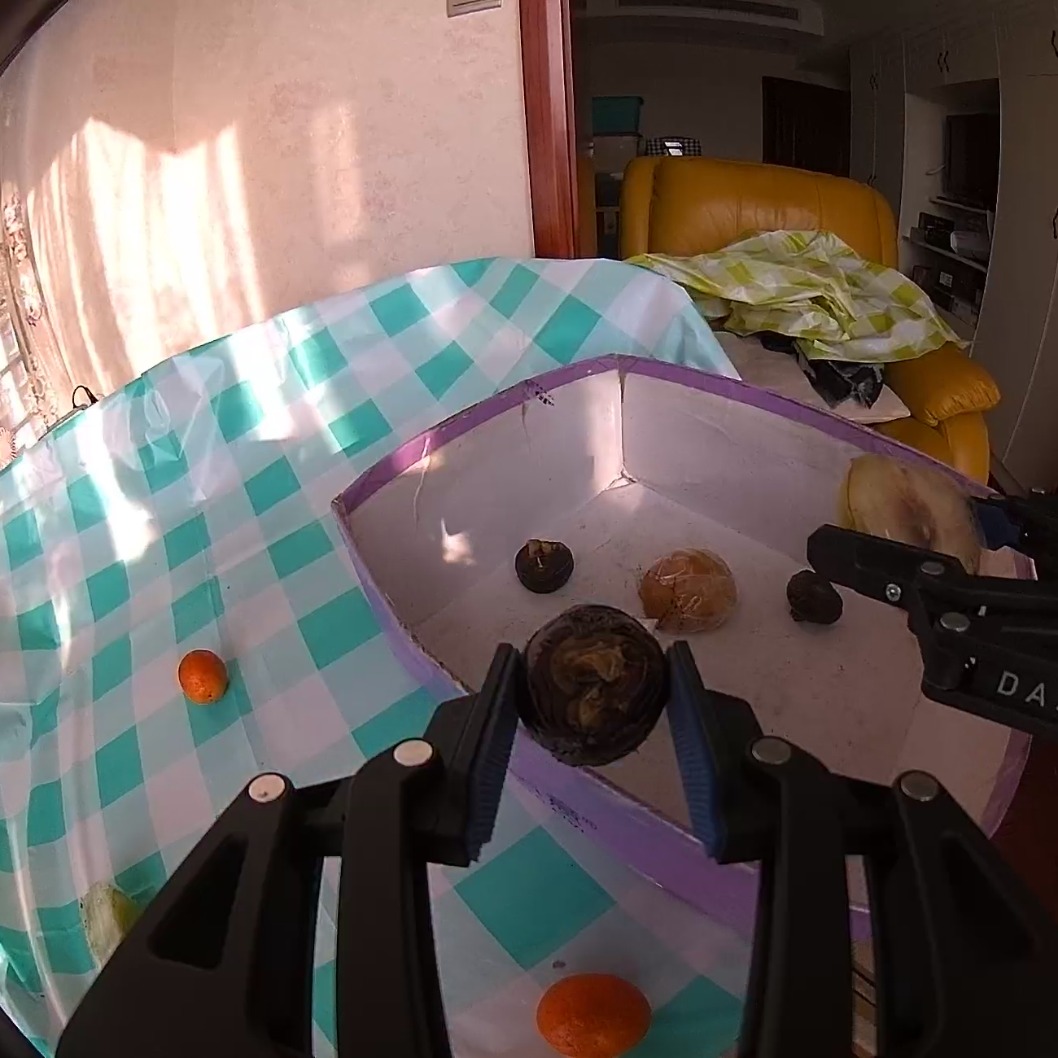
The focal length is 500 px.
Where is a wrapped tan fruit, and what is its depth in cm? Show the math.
Pixel: (688, 601)
Edges: (639, 598), (735, 584)
Size in pixels = √((735 - 639)² + (598 - 584)²) = 97 px
True size ≈ 6.0 cm
Depth = focal length × true size / size in pixels = 500 × 6.0 / 97 = 30.9 cm
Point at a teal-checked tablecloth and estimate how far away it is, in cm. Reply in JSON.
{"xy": [313, 570], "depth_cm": 35.9}
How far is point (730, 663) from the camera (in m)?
0.288
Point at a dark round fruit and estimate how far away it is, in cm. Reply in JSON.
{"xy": [596, 684], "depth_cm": 10.3}
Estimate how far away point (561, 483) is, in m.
0.383
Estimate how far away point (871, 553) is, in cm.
13.2
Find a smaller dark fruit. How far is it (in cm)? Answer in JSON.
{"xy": [814, 596], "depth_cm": 29.4}
